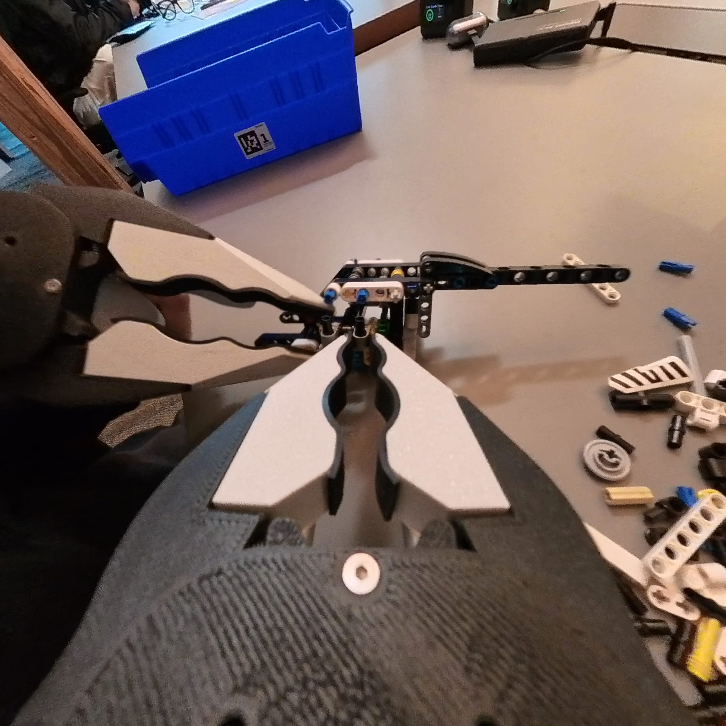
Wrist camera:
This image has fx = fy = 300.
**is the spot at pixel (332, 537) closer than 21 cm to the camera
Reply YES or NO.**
YES

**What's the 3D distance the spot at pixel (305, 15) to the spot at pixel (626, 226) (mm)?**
Around 517 mm

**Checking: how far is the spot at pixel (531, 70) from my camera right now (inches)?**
Around 14.7 in

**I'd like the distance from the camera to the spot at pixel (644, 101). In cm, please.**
Around 29.2 cm

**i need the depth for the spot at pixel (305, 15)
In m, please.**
Around 0.426 m

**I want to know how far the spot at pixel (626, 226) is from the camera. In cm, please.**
Around 22.0 cm

